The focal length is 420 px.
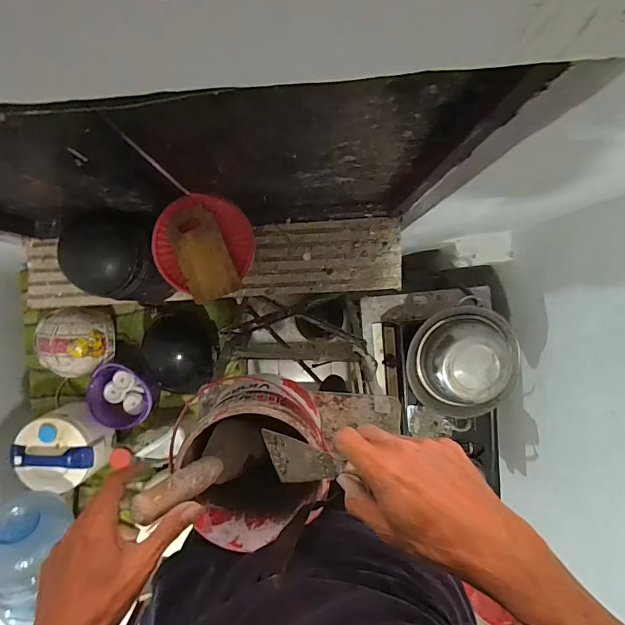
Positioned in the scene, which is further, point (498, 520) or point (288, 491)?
point (288, 491)

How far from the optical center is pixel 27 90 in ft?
1.54

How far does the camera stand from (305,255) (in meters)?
1.38

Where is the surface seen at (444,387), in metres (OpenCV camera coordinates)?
(0.431, 0.245, 1.383)

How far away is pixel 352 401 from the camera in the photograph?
688 millimetres

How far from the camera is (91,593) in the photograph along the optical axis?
34.4 cm

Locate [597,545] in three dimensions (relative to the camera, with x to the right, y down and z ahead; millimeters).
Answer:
(839, 688, 1252)

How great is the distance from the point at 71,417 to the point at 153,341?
0.39 metres

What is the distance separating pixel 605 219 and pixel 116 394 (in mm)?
1671

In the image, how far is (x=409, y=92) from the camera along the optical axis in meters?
0.64

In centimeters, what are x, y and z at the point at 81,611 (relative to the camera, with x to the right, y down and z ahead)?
(-18.9, 24.5, 33.5)

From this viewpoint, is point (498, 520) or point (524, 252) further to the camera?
point (524, 252)

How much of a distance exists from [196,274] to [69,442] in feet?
2.68

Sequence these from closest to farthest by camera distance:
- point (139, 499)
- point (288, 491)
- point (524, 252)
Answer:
point (139, 499), point (288, 491), point (524, 252)

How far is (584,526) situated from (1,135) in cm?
184.0

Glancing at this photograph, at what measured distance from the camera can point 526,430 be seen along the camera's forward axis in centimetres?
159.0

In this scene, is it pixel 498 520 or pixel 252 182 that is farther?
pixel 252 182

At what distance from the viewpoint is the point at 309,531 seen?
1.493ft

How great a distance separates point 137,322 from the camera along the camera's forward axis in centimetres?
163.2

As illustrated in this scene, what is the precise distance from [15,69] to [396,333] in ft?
4.34

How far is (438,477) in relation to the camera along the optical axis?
1.052 ft

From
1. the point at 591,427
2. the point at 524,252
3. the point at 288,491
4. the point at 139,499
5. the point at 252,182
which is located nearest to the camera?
the point at 139,499
